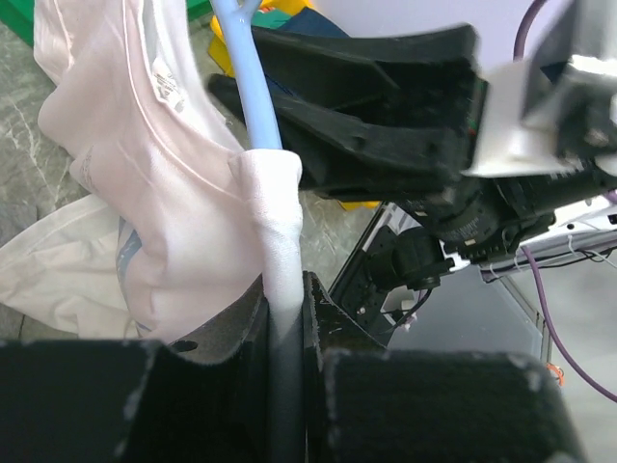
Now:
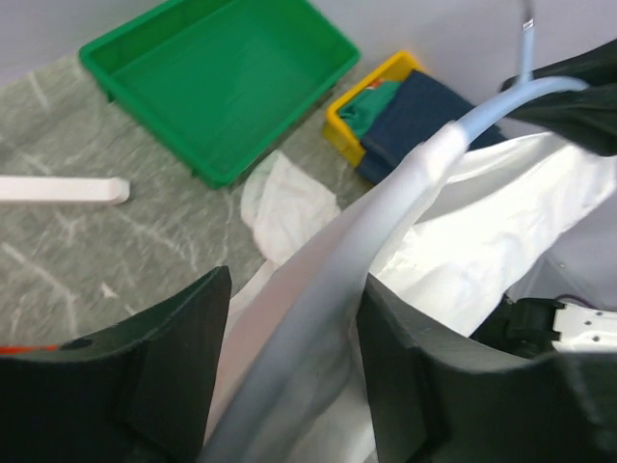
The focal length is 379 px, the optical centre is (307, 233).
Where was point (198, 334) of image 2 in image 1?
on the gripper
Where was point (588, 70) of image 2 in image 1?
moved
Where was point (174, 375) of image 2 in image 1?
on the gripper
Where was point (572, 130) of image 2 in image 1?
moved
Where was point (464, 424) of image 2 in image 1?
on the gripper
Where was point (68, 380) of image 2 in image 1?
on the gripper
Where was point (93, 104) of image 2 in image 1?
out of view
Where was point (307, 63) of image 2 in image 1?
out of view
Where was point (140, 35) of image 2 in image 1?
out of view
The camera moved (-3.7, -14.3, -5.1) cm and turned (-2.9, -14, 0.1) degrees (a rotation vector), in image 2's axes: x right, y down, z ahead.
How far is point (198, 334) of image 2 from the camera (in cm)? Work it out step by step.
Same point in image 1: it moves with the camera, so can't triangulate
Estimated depth: about 10.8 cm
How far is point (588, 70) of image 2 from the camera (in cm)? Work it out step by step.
Same point in image 1: it moved, so can't triangulate
Estimated depth: about 21.0 cm
